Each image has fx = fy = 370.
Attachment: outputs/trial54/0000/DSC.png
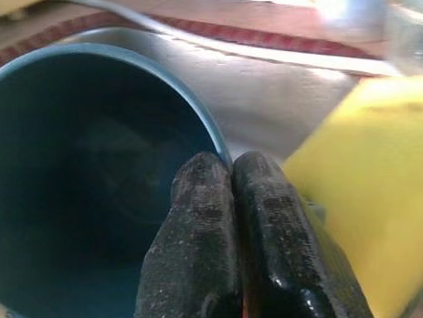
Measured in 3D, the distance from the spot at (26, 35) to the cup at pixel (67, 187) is 37 centimetres.
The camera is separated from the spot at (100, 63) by 11 centimetres.
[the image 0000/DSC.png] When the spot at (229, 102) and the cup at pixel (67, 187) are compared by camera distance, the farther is the spot at (229, 102).
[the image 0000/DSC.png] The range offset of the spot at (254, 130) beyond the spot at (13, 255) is 25 centimetres.
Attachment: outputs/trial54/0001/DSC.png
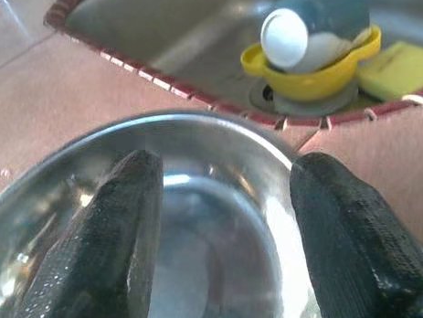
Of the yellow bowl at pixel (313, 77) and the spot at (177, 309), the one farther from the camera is the yellow bowl at pixel (313, 77).
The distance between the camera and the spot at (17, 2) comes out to 47 centimetres.
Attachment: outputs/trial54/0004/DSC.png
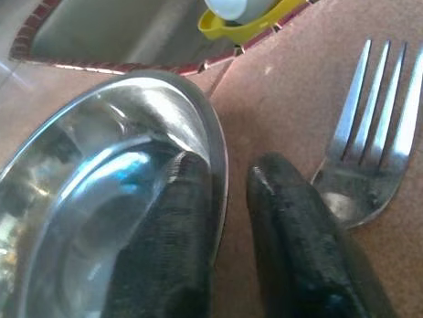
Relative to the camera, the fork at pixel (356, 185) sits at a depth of 11 centimetres.
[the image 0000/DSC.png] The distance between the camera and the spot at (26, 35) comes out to 44 centimetres.
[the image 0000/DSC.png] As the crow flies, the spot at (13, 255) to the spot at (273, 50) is 25 centimetres.
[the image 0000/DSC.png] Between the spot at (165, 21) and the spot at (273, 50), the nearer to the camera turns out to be the spot at (273, 50).
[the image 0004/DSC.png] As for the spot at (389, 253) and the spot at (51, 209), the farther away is the spot at (51, 209).
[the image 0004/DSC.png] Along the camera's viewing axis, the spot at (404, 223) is 10 centimetres out.
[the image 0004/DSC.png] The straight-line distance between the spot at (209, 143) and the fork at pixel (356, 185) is 4 centimetres.
